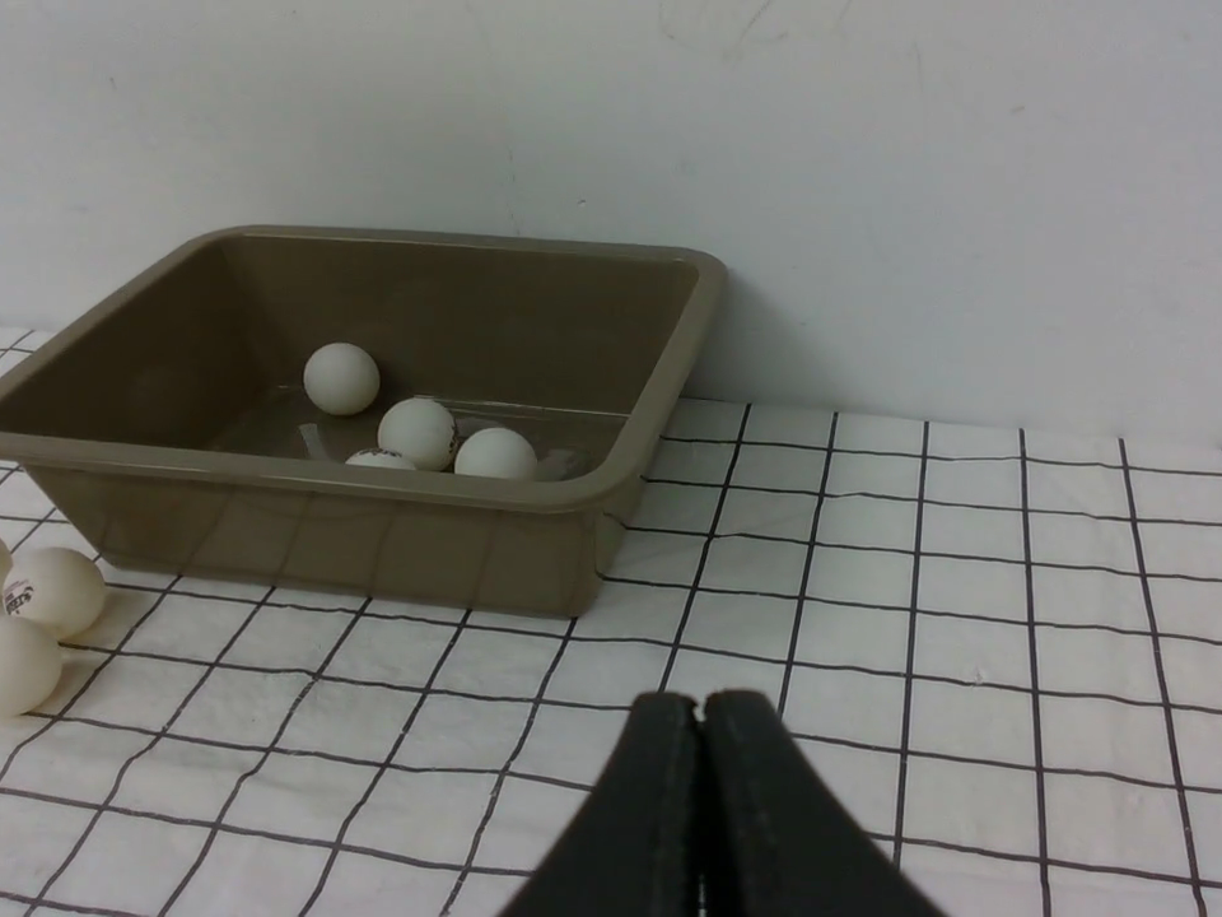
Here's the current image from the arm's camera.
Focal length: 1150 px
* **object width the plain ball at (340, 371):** 4.0 cm
